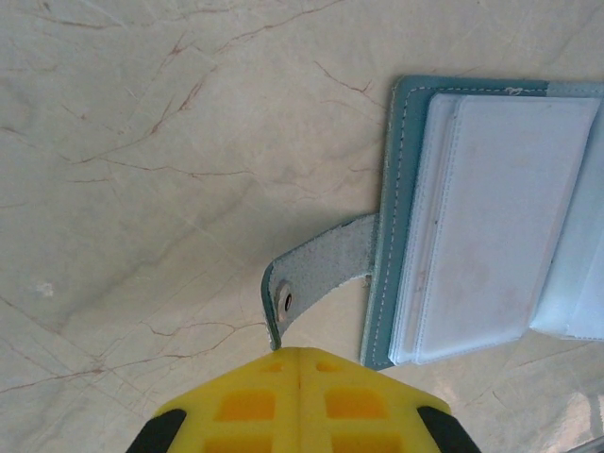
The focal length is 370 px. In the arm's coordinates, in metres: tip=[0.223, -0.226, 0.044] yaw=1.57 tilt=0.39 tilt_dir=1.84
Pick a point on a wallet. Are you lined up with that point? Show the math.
Wallet: pixel (478, 252)
Going straight down, the gripper lands at: (278, 330)
Gap right in the picture ≈ 0.074 m
Gap up in the picture ≈ 0.013 m
Picture right, in the arm's axes = (cos(yaw), sin(yaw)) = (cos(1.57), sin(1.57)) = (0.001, 1.000)
Picture up, in the arm's axes = (-sin(yaw), cos(yaw)) = (-1.000, 0.001)
Move = gap right × picture right + gap up × picture up = 0.074 × (0.001, 1.000) + 0.013 × (-1.000, 0.001) = (-0.013, 0.074) m
Goal = tip + move = (0.223, -0.226) + (-0.013, 0.074) = (0.210, -0.152) m
Distance to move = √((-0.013)² + 0.074²) = 0.075 m
Lined up (within 0.02 m)? 0.075 ≥ 0.02, so no
